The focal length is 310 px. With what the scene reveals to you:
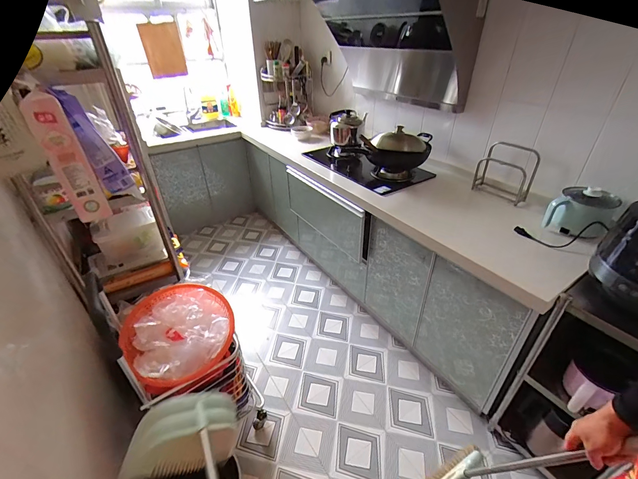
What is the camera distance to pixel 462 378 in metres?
1.431

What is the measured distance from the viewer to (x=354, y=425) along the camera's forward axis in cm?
140.9

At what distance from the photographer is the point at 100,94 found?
1690 millimetres

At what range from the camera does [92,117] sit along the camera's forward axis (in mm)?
1323

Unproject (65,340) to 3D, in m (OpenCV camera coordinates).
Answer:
(-0.891, 0.353, 1.097)

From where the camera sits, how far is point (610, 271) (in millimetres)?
905

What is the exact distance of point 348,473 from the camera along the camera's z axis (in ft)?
4.117

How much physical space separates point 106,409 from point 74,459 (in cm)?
23.3

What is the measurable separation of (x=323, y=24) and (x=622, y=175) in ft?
4.858

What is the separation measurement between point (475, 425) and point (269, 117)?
7.694 feet

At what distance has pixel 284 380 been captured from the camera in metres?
1.587

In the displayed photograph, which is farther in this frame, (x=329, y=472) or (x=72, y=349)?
(x=329, y=472)

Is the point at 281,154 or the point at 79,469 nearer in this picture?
the point at 79,469

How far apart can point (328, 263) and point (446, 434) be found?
123.2 centimetres

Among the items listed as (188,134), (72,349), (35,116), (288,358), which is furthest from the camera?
(188,134)

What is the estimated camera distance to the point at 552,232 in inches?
49.59

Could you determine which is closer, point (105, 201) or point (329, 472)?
point (105, 201)

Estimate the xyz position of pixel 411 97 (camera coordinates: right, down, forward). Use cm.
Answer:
(51.6, -78.5, 173.5)

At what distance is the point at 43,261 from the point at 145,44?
1.838 metres

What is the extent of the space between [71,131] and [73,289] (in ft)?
2.080

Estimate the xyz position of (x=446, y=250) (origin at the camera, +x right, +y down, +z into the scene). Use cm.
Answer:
(46.3, 4.1, 113.5)

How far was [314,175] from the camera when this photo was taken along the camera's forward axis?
5.854 feet

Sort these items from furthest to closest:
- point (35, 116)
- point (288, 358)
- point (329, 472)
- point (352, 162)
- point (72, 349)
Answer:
point (352, 162) > point (288, 358) > point (329, 472) > point (72, 349) > point (35, 116)
